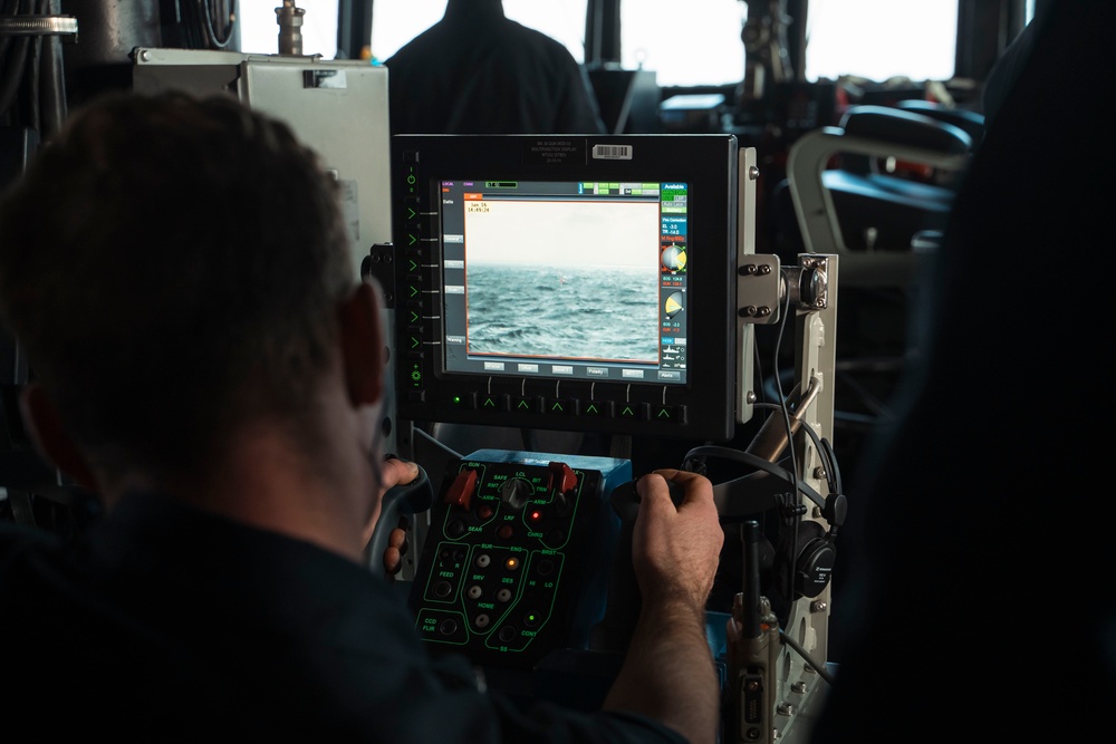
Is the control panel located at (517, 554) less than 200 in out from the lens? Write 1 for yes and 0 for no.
1
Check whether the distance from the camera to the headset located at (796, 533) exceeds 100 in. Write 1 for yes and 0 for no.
0
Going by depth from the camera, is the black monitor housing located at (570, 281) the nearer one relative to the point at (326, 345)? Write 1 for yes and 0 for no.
0
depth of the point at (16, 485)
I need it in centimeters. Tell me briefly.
The estimated depth of the point at (16, 485) from the camera is 246.0 cm.
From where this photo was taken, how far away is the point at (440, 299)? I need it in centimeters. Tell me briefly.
The camera is separated from the point at (440, 299) by 211.1 cm.
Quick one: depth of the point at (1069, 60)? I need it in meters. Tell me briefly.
In camera coordinates, the point at (1069, 60) has a depth of 1.121 m.
